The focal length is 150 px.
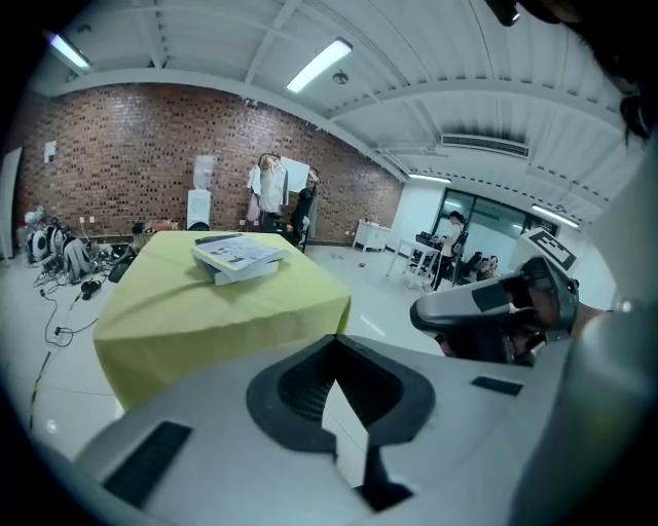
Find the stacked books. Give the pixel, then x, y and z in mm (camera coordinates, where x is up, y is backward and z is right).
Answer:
[240, 255], at (17, -395, -251)

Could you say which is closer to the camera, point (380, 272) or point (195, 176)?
point (195, 176)

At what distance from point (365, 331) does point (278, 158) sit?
2664mm

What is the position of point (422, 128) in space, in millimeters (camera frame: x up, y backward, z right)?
(2488, -2120, 1713)

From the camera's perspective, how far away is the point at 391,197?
4.688 meters

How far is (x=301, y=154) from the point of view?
2.629 m

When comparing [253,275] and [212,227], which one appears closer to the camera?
[253,275]

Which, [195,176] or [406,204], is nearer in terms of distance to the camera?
[195,176]

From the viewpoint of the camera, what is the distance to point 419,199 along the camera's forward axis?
455.3cm

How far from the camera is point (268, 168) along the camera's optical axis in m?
2.059

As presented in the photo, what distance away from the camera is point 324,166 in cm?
300.5

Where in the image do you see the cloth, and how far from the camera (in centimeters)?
(206, 308), 25.4 centimeters

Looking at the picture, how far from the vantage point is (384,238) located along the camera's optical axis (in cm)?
457.2

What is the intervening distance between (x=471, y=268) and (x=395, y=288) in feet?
9.699

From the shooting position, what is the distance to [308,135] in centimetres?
252.9

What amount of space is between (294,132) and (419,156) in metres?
2.930

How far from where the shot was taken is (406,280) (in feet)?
9.806

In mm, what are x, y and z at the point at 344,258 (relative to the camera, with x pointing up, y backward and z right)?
(67, -3291, 310)

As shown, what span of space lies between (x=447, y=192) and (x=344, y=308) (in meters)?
5.717
